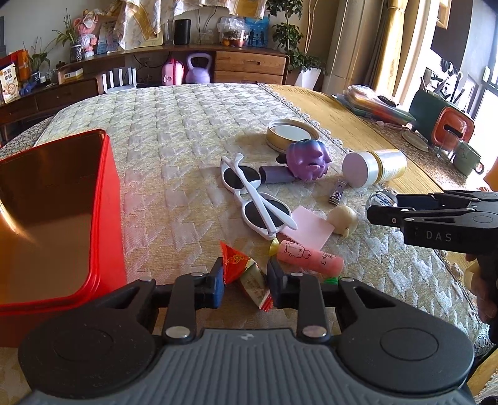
> which is deeper the pink tube or the pink card
(A) the pink card
(B) the pink tube
A
> Find the true width of the pink tube.
(A) 3.2 cm
(B) 1.5 cm
B
